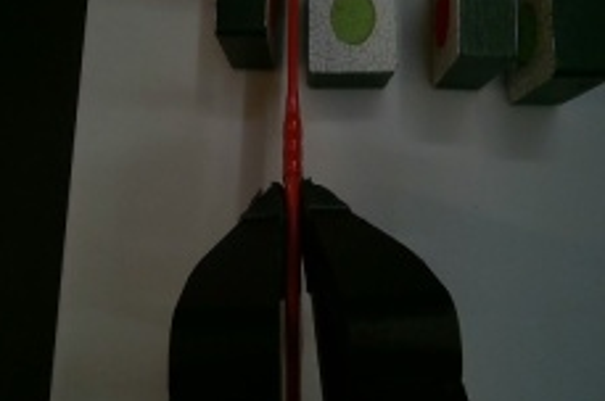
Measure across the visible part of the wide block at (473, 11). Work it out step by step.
Actual size ≈ 2.6 cm
Endpoints: (434, 11), (513, 11)
Size in pixels = 513 - 434 = 79 px
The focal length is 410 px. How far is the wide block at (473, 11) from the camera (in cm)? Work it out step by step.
Distance from the camera = focal length · actual size / size in pixels = 410 · 2.6 / 79 = 13.5 cm
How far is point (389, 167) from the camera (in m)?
0.155
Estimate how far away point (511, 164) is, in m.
0.150
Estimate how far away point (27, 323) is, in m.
0.163
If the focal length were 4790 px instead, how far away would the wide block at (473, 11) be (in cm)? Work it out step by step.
Distance from the camera = focal length · actual size / size in pixels = 4790 · 2.6 / 79 = 157.6 cm
